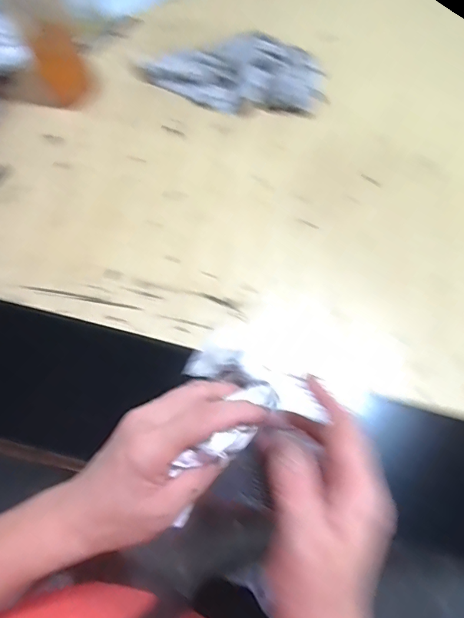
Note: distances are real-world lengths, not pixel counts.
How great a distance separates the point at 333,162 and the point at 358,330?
0.213m

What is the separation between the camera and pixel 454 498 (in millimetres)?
1170

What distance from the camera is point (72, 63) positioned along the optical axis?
583 mm

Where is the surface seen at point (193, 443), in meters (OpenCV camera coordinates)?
(-0.024, 0.085, 0.273)

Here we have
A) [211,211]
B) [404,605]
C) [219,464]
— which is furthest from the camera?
[404,605]

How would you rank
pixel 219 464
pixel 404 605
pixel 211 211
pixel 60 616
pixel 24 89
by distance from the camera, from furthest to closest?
pixel 404 605
pixel 24 89
pixel 211 211
pixel 60 616
pixel 219 464

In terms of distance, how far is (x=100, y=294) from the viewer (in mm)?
492

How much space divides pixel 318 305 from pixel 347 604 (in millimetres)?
316

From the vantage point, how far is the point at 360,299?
1.637 feet

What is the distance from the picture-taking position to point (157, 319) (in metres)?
0.490

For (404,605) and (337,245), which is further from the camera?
(404,605)

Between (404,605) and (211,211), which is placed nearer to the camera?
(211,211)

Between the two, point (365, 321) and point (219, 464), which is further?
point (365, 321)

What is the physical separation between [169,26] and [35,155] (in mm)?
278

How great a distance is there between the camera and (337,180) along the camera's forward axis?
0.529 m

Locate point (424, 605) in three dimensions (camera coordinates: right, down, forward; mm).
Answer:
(511, 790, 1157)

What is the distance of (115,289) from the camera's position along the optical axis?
49.4 centimetres

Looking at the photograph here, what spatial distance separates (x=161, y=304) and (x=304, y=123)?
30.2 centimetres

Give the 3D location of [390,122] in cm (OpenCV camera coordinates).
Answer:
(20.9, -24.7, 57.4)

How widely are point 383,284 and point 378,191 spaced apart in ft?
0.387

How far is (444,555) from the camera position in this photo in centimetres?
116.4

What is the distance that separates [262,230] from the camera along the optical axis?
0.509 metres

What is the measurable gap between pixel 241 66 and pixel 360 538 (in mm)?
547
